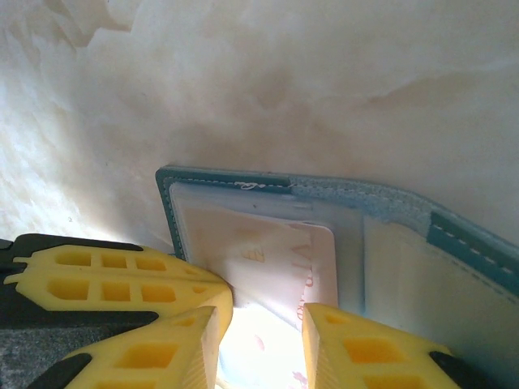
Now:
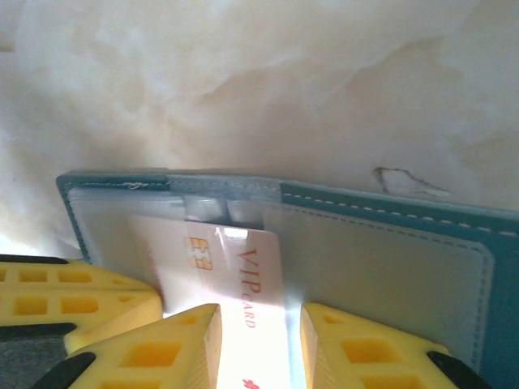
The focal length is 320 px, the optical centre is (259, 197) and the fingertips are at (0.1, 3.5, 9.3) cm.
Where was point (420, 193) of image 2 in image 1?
out of view
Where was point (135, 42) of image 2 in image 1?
[291, 29]
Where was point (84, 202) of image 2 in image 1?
[186, 198]
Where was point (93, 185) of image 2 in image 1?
[198, 182]
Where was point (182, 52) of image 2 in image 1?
[354, 44]
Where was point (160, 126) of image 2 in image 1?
[300, 127]
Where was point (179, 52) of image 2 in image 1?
[350, 44]
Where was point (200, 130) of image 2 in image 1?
[355, 136]
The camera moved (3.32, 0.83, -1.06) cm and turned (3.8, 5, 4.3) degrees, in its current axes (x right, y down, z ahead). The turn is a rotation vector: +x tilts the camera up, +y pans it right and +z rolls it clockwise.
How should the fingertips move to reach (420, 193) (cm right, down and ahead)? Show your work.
Same point in image 1: out of view, so can't triangulate
Depth by eye ≈ 7.4 cm
Right of the camera = (x − centre x) × depth ÷ focal length = (420 − 259) × 7.4 ÷ 320 = 3.7 cm
Down from the camera = (y − centre y) × depth ÷ focal length = (193 − 197) × 7.4 ÷ 320 = -0.1 cm
Offset = (right, down, depth) − fingertips = (3.7, -0.1, 7.4) − (0.1, 3.5, 9.3) = (3.6, -3.6, -1.9) cm
Between the fingers? no
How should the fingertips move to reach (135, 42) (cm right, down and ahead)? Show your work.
Same point in image 1: (291, 29)
Lens distortion: small
With the camera's turn undone = (291, 29) rotated by (-3.8, -5, -4.3) degrees = (251, 55)
Disparity in x = 251 − 135 = 116 px
Pixels from centre = 251 − 259 = -8 px
Depth = (focal length × move right − pixels from centre × move ahead) ÷ disparity = (320 × 3.32 − (-8) × (-1.06)) ÷ 116 = (1062.4 − 8.48) ÷ 116 = 1053.92 ÷ 116 = 9.1 cm
Right of the camera = (x − centre x) × depth ÷ focal length = (135 − 259) × 9.1 ÷ 320 = -3.5 cm
Down from the camera = (y − centre y) × depth ÷ focal length = (42 − 197) × 9.1 ÷ 320 = -4.4 cm
Offset = (right, down, depth) − fingertips = (-3.5, -4.4, 9.1) − (0.1, 3.5, 9.3) = (-3.6, -7.9, -0.2) cm
Between the fingers? no
